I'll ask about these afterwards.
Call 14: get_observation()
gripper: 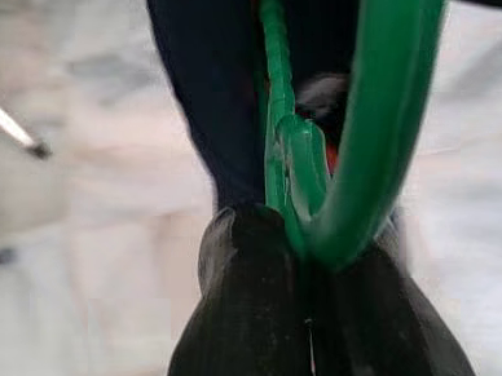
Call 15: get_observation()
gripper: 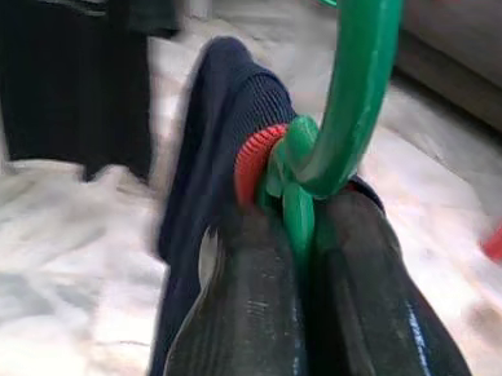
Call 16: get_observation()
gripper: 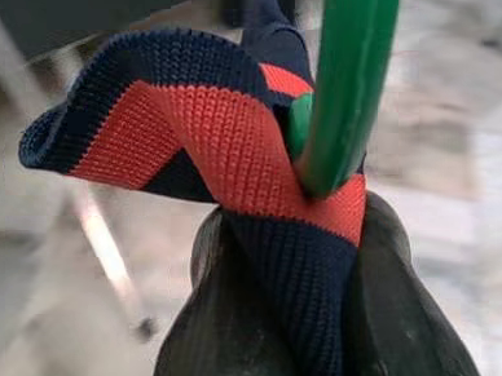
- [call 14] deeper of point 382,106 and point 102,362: Point 102,362
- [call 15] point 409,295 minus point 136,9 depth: -769 mm
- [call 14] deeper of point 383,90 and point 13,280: Point 13,280
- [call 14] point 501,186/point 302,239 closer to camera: Point 302,239
